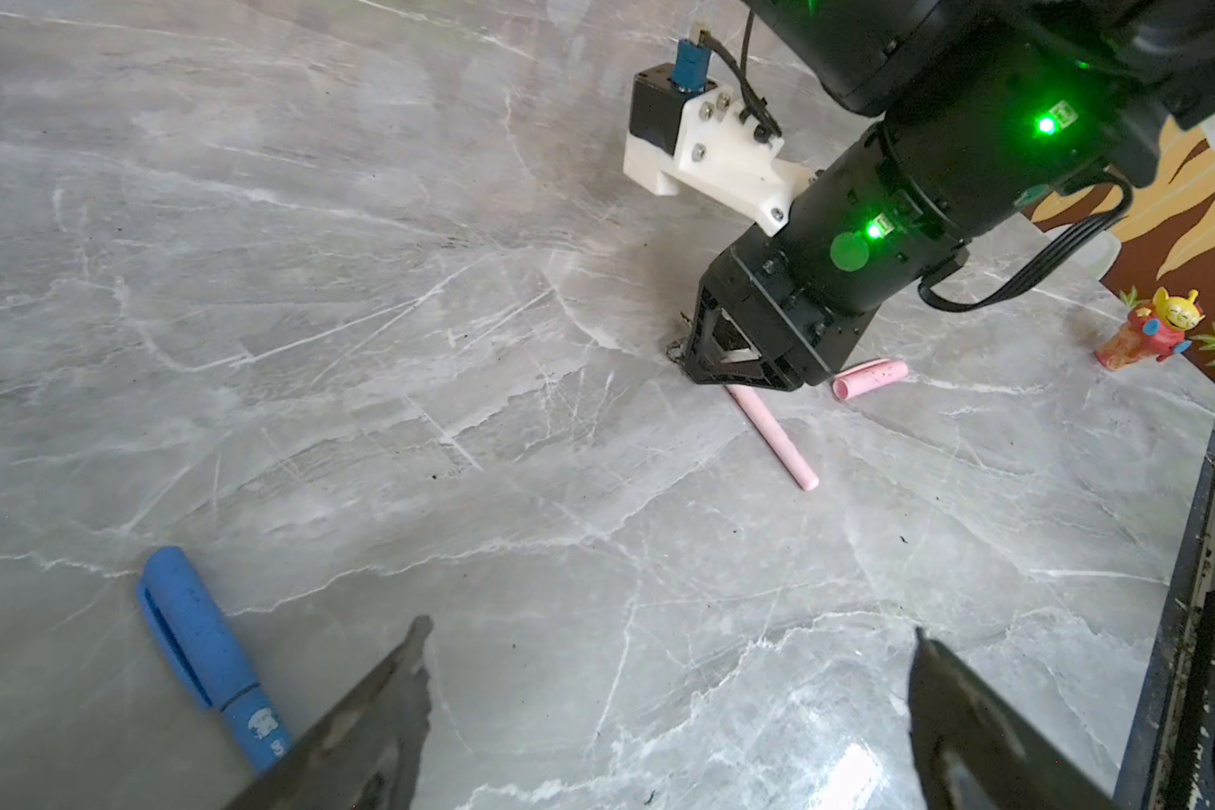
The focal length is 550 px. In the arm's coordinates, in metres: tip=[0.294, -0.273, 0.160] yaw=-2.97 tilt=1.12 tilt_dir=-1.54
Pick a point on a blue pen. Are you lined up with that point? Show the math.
Blue pen: at (205, 654)
Where the gripper would land, going straight down: (554, 746)
Offset right in the picture ≈ -0.122 m
Offset up in the picture ≈ 0.022 m
Picture right, in the arm's axes = (cos(yaw), sin(yaw)) = (cos(-2.97), sin(-2.97)) = (-0.985, -0.171)
Picture up, in the arm's axes = (-sin(yaw), cos(yaw)) = (0.171, -0.985)
Move = offset right · picture right + offset up · picture up = -0.122 · (-0.985, -0.171) + 0.022 · (0.171, -0.985) = (0.124, -0.001) m
Goal = tip + move = (0.294, -0.273) + (0.124, -0.001) = (0.418, -0.274) m
Distance to move = √(0.124² + (-0.001)²) = 0.124 m
Lined up (within 0.02 m)? 0.124 ≥ 0.02, so no
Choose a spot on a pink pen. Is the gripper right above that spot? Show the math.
Pink pen: at (793, 455)
Where the gripper would land, going straight down: (554, 746)
Offset right in the picture ≈ 0.118 m
Offset up in the picture ≈ 0.128 m
Picture right, in the arm's axes = (cos(yaw), sin(yaw)) = (cos(-2.97), sin(-2.97)) = (-0.985, -0.171)
Picture up, in the arm's axes = (-sin(yaw), cos(yaw)) = (0.171, -0.985)
Move = offset right · picture right + offset up · picture up = 0.118 · (-0.985, -0.171) + 0.128 · (0.171, -0.985) = (-0.094, -0.146) m
Goal = tip + move = (0.294, -0.273) + (-0.094, -0.146) = (0.200, -0.419) m
Distance to move = √((-0.094)² + (-0.146)²) = 0.174 m
Lined up (within 0.02 m)? 0.174 ≥ 0.02, so no
